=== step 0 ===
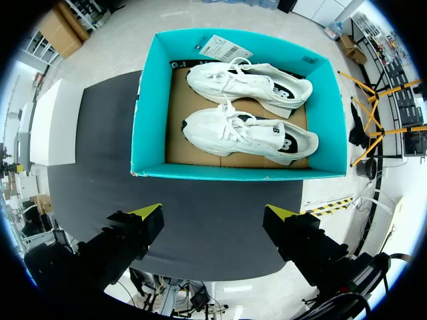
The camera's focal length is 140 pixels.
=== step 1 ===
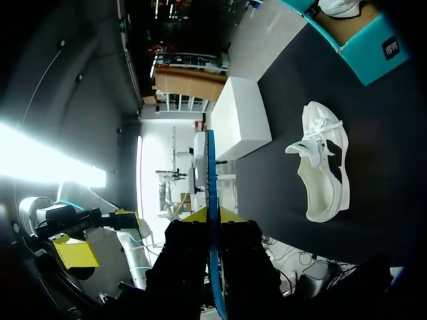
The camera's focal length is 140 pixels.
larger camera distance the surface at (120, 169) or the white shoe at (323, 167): the surface at (120, 169)
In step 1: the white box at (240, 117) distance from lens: 0.497 m
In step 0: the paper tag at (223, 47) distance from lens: 0.244 m
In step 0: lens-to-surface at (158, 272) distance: 0.350 m
